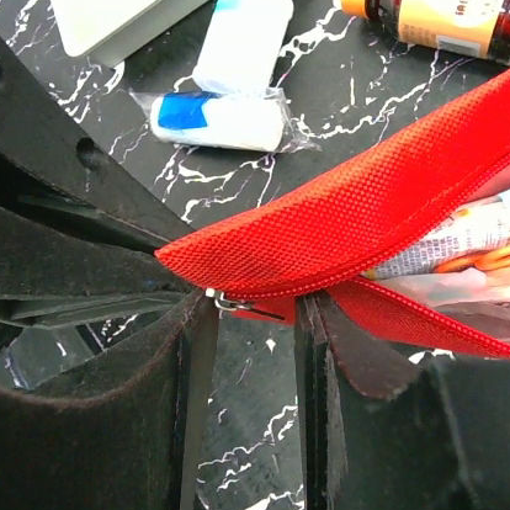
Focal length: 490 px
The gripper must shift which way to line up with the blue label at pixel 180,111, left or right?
left
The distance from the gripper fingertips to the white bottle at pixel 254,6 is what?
19.8 cm
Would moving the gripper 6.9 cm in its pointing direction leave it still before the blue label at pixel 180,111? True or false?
true
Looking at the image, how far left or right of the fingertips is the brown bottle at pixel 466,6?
10.0 cm right
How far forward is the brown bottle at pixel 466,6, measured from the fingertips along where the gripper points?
14.9 cm
